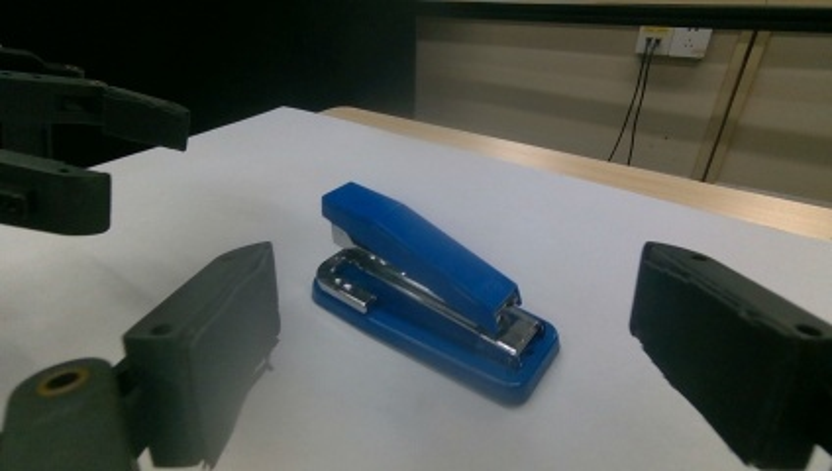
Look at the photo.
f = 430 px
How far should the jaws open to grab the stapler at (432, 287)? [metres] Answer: 0.059 metres
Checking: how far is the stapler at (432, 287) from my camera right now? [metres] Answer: 0.198 metres
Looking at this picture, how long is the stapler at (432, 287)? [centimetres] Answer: 12.8 centimetres
